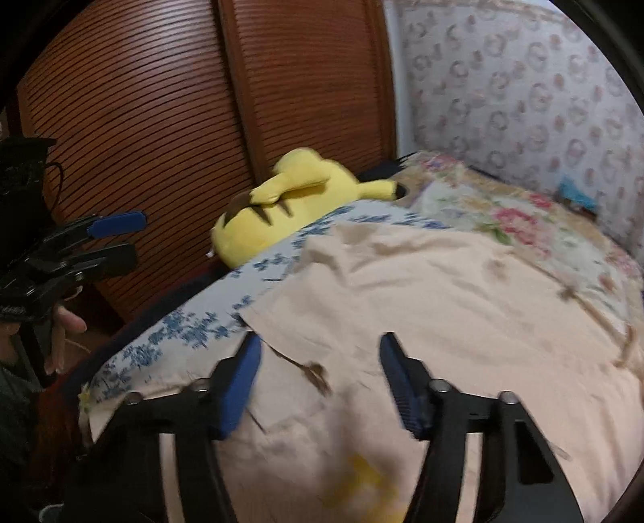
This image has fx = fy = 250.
How far into the scene is point (342,274), counting from the camera?
[A] 5.6 inches [B] 2.9 inches [C] 10.7 inches
C
Check if point (285,146) is closer to camera than point (318,260).
[A] Yes [B] No
B
Give me the depth of point (193,131).
[A] 22.4 inches [B] 48.0 inches
A
What depth would a depth sensor at the camera report for point (151,357)?
[A] 2.5 inches [B] 1.4 inches [C] 4.7 inches [D] 8.6 inches
D
Ranking point (376,248) and point (146,429) by distance from the camera, which comes out farther?
[A] point (376,248) [B] point (146,429)
A
